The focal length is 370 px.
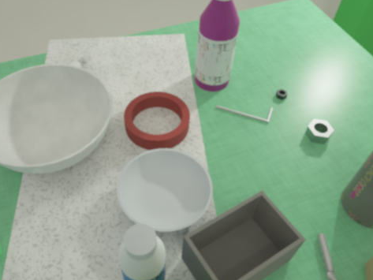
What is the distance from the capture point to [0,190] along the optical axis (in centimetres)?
47.6

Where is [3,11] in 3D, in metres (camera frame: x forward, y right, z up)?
(1.934, -0.996, 0.700)

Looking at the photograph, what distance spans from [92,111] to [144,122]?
80 mm

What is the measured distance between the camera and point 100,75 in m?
0.623

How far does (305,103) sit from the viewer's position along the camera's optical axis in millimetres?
604

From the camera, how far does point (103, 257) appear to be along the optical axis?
0.427 m

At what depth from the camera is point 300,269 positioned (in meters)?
0.434

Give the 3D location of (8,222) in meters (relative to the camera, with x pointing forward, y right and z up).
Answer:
(0.448, -0.225, -0.104)

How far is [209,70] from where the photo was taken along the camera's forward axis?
577 mm

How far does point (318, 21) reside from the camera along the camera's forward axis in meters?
0.752

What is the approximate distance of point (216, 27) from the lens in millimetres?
518

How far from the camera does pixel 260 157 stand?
53.2 cm

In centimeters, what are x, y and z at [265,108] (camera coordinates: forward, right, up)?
(59.3, 12.6, 5.1)

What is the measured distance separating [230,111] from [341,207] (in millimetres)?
210

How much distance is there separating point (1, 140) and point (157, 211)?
0.243 m

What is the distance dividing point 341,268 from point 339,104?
275 mm
